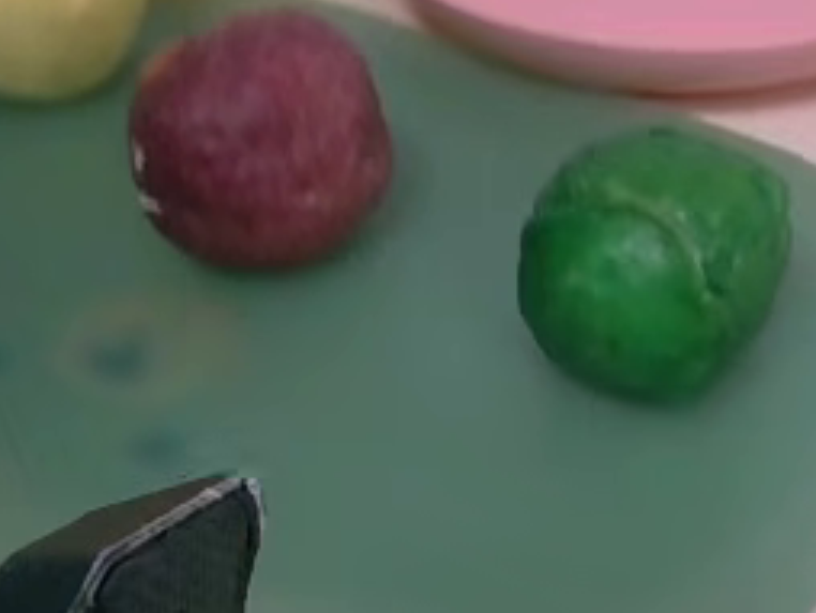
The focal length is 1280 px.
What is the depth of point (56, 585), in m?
0.072
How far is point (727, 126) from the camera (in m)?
0.350
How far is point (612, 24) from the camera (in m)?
0.385
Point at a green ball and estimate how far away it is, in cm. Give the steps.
Pixel: (656, 235)
Opposite edges: (604, 389), (695, 135)
Size in the image = sqrt((695 - 604)^2 + (389 - 135)^2) = 270 px
Actual size ≈ 5.3 cm
Depth = focal length * actual size / size in the image = 1280 * 5.3 / 270 = 25.1 cm
